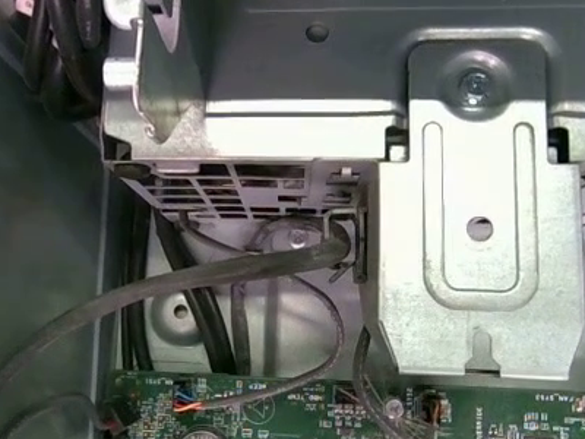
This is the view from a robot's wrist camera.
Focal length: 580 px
what depth is the surface at x=468, y=50 at
0.144 m
How much distance lies between the surface at x=351, y=72 and the surface at x=476, y=363, point to point?
0.073 m
Which lies at a shorter distance from the camera: the surface at x=351, y=72 or the surface at x=538, y=406?
the surface at x=351, y=72
Depth of the surface at x=476, y=363 from the viewer?
0.134 m
Find the distance between the surface at x=392, y=133 and the camera.
0.143 m
What's the distance to the surface at x=584, y=129 from the camera position?
0.146 m
From the camera, how far is the surface at x=461, y=332?
0.135 m
How far from the surface at x=538, y=406 is the surface at x=468, y=50?
0.147 m
